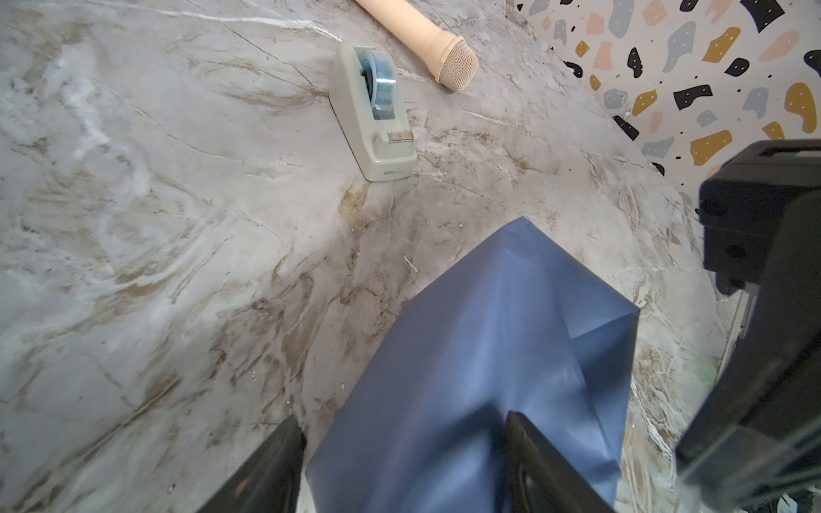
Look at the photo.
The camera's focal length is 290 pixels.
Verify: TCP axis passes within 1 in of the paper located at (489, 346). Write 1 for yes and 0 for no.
0

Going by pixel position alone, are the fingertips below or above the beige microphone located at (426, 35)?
Below.

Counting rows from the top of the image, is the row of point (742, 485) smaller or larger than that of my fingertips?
Larger.

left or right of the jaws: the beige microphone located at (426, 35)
Right.

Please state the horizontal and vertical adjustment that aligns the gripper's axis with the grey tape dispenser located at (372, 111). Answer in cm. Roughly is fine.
3 cm left, then 9 cm up.

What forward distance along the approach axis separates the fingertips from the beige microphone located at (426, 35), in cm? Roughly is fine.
~36 cm.

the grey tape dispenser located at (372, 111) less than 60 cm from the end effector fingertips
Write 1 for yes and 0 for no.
1

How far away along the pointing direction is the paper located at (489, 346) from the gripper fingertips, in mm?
~18 mm.

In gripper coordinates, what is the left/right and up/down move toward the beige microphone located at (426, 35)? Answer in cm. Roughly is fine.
3 cm right, then 17 cm up.

